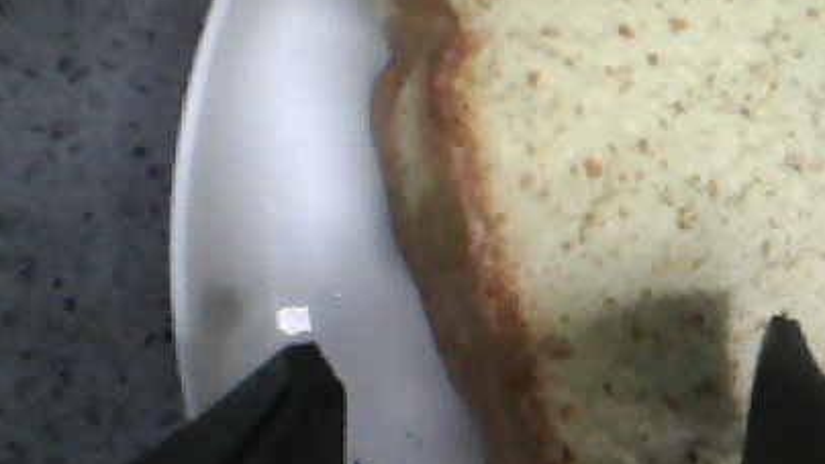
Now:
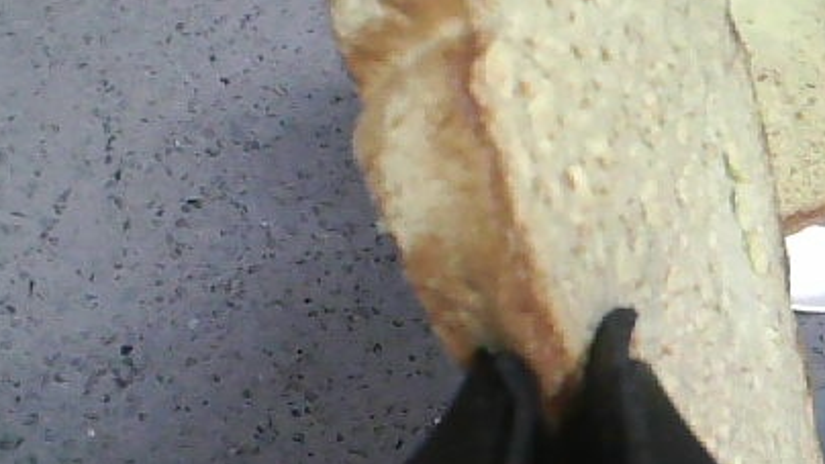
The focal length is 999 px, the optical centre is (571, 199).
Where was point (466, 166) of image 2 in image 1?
moved
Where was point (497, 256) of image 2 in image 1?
moved
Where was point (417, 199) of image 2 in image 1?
moved
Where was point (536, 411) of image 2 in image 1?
on the gripper
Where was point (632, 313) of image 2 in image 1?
moved
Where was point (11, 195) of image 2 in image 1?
out of view
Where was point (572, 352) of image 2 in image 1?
moved
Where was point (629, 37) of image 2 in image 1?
moved
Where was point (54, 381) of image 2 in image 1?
out of view
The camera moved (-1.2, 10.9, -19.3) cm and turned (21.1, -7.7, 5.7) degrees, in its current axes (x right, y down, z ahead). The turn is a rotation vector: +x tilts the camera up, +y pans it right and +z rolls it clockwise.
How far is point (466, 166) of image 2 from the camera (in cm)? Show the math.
Same point in image 1: it moved, so can't triangulate
Depth by eye ≈ 10.5 cm
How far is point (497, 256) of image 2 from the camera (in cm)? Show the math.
Same point in image 1: it moved, so can't triangulate
Depth by eye ≈ 10.6 cm
